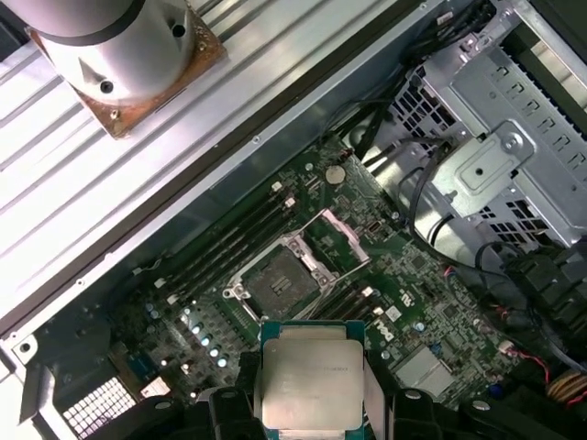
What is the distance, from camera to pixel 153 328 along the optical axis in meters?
0.36

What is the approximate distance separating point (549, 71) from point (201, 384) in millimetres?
419

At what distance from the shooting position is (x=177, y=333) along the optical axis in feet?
1.19

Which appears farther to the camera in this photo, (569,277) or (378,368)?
(569,277)

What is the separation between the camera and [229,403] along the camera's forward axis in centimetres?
10.3

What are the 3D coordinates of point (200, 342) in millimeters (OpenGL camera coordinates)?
(-91, -118, -360)

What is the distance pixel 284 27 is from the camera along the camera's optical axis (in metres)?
0.41

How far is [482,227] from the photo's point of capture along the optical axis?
0.39m

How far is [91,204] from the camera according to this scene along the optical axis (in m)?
0.39

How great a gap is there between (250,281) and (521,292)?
25.0cm

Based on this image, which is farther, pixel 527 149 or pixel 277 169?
pixel 277 169

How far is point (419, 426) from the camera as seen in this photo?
0.308 feet

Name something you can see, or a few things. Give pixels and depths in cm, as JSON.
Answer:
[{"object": "green motherboard", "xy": [413, 303], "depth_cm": 36.7}]

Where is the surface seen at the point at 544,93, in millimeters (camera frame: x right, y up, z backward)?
(211, 109, -300)

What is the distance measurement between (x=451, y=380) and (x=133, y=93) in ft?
1.41

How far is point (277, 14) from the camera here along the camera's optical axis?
40.9 centimetres

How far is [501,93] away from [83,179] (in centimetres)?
41.7

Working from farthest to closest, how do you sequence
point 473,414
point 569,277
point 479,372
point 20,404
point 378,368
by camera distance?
point 479,372, point 569,277, point 20,404, point 378,368, point 473,414
